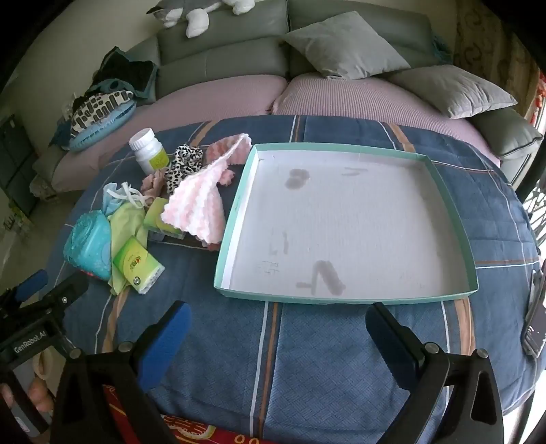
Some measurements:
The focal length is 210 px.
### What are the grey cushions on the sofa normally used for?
Resting or leaning on

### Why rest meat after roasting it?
Resting lets the juices settle, so less runs out when the meat is cut.

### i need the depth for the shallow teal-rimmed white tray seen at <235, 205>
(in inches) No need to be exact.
10

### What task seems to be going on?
Possibly cleaning or wiping a tray

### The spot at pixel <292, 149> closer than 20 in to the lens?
Yes.

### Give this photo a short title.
Robot Arms at a Cluttered Table

